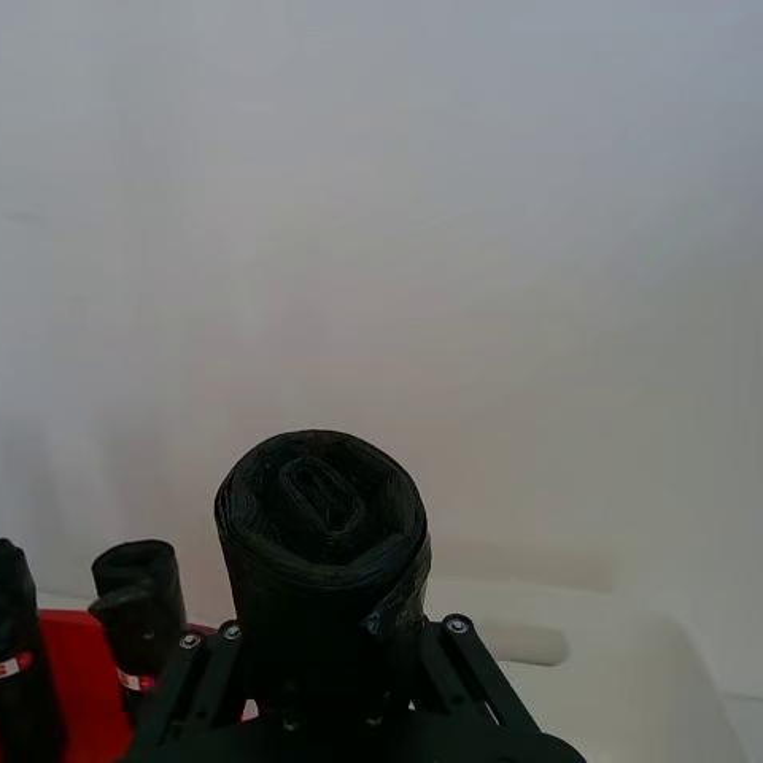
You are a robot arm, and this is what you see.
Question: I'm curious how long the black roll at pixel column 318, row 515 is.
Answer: 5.4 cm

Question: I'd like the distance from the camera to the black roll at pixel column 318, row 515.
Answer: 11.4 cm

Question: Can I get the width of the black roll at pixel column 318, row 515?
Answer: 3.8 cm

